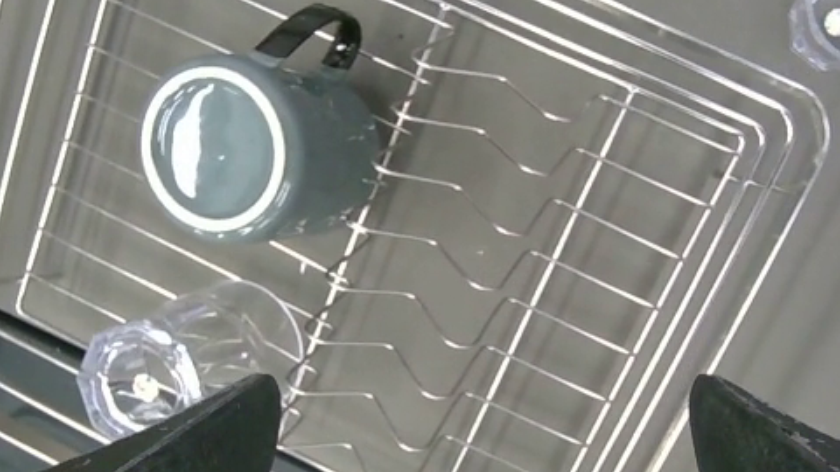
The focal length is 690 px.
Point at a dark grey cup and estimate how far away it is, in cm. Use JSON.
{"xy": [261, 151], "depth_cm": 29.5}
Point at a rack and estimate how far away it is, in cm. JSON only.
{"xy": [592, 184], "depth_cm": 38.5}
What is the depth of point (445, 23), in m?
0.382
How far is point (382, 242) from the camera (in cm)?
41.1
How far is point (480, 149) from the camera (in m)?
0.392
